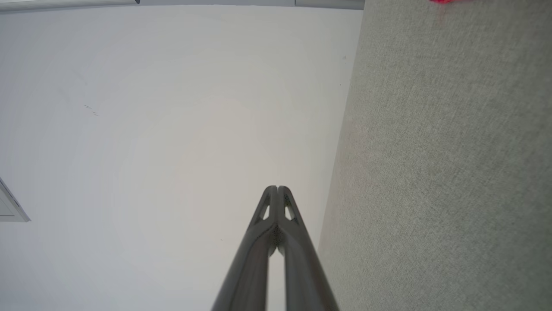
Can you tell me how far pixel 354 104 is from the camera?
320 millimetres

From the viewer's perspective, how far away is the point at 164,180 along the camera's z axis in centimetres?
67.1

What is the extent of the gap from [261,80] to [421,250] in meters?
0.501

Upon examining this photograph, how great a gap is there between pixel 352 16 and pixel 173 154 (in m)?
0.606

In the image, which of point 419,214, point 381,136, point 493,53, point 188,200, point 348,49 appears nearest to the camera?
point 493,53

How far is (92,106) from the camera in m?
0.567

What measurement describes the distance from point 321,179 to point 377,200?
1.553 feet

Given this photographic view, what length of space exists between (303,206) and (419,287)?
1.909 feet

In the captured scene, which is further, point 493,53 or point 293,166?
point 293,166

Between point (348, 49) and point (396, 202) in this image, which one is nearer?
point (396, 202)

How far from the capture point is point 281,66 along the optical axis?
21.52 inches

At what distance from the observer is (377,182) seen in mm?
237

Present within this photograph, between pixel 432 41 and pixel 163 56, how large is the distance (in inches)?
22.21

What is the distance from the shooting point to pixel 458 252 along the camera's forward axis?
137 millimetres

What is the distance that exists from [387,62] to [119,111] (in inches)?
25.73

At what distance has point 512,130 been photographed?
4.22 inches

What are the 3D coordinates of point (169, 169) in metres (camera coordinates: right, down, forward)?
(-0.324, 0.046, 0.655)

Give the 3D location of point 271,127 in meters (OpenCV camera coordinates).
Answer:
(-0.007, -0.077, 0.621)

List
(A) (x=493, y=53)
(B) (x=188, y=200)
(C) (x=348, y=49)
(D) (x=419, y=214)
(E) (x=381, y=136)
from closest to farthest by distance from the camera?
1. (A) (x=493, y=53)
2. (D) (x=419, y=214)
3. (E) (x=381, y=136)
4. (C) (x=348, y=49)
5. (B) (x=188, y=200)

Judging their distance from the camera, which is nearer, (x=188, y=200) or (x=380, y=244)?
(x=380, y=244)

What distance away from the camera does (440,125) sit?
154 millimetres

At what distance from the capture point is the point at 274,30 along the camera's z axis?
508mm

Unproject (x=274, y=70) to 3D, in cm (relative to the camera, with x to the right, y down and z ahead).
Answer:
(0.2, -21.8, 55.1)
